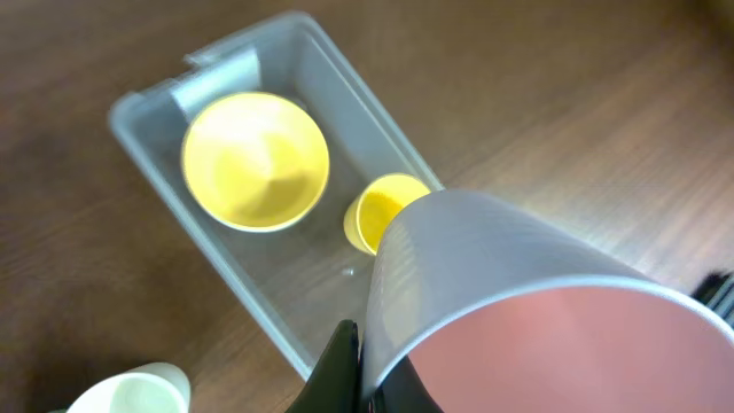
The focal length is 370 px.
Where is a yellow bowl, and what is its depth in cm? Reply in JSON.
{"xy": [256, 150], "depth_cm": 35.9}
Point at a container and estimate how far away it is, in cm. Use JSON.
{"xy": [294, 271], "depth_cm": 38.0}
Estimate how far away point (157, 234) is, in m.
0.352
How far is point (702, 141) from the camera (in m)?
0.570
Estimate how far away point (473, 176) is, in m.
0.451
